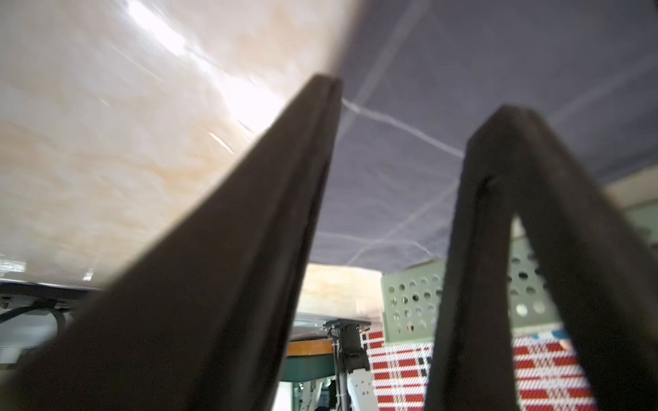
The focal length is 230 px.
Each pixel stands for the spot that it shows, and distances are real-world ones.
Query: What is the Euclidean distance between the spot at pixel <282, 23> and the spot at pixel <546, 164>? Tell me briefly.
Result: About 105 mm, straight-line.
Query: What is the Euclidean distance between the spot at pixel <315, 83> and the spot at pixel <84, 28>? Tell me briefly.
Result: About 93 mm, straight-line.
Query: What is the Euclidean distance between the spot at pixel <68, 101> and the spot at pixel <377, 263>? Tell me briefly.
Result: About 266 mm, straight-line.
